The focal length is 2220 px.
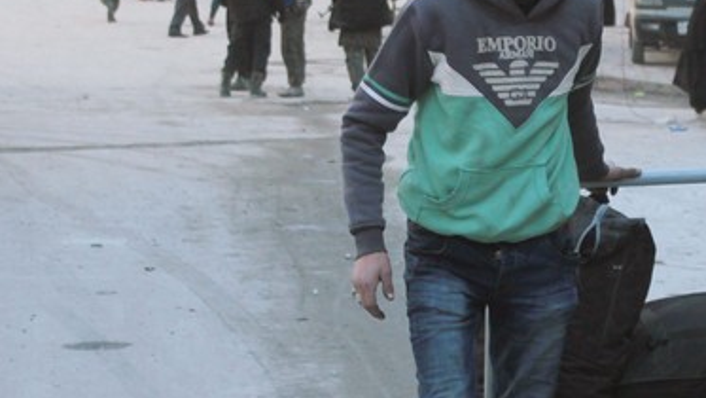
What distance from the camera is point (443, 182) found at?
4807mm

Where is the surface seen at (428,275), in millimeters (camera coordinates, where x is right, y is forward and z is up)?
(166, 4864, -168)

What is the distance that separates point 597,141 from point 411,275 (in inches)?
28.0

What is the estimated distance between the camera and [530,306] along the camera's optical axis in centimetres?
493

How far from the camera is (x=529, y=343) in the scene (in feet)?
16.3

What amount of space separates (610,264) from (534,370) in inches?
28.4

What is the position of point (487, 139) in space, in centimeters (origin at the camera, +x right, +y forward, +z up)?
(29, 482, 13)

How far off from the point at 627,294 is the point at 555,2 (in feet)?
3.38

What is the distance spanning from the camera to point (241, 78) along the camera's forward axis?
72.3ft

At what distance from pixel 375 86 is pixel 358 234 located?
324 mm

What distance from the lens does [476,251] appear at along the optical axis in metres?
4.84

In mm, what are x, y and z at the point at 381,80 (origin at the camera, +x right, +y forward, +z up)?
(62, 4843, 258)

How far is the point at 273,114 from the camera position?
1955 centimetres

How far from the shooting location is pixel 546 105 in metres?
4.87

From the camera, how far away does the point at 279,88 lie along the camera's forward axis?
2250cm

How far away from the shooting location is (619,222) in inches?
221
